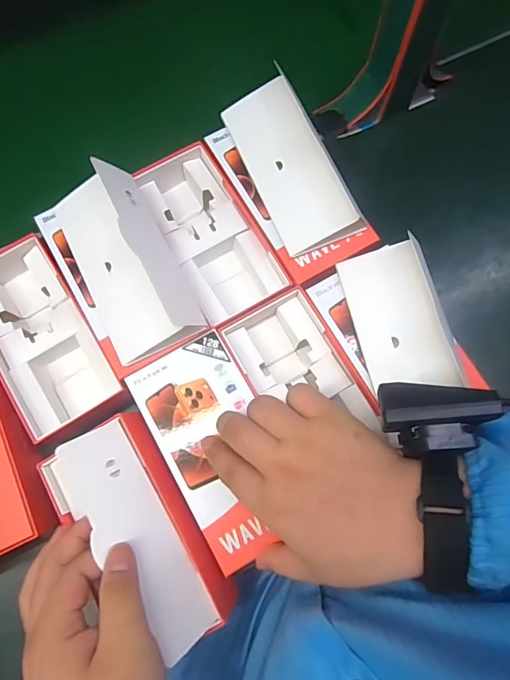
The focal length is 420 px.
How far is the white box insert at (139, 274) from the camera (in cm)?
37.3
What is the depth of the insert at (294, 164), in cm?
38.5
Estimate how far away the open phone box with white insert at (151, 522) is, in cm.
33.1
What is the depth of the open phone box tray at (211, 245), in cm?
42.2
